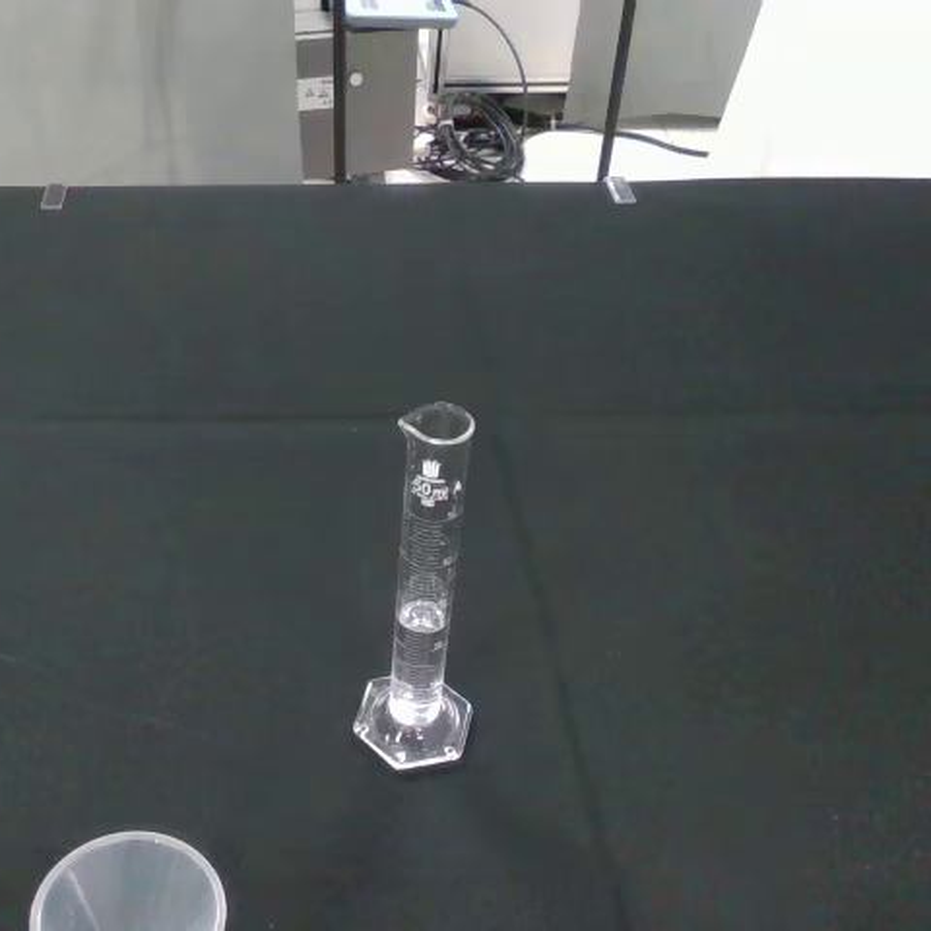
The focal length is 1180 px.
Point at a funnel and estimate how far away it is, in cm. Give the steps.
Position in the image: (127, 889)
Edge pixels: (43, 880), (220, 880)
Apparent span = 220 - 43 = 177 px
Actual span ~ 5.7 cm
Depth = focal length * actual span / apparent span = 1180 * 5.7 / 177 = 38.0 cm
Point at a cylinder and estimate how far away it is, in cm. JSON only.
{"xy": [425, 590], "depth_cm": 53.5}
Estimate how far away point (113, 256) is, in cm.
96.6
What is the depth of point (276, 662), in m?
0.643
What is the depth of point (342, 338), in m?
0.881
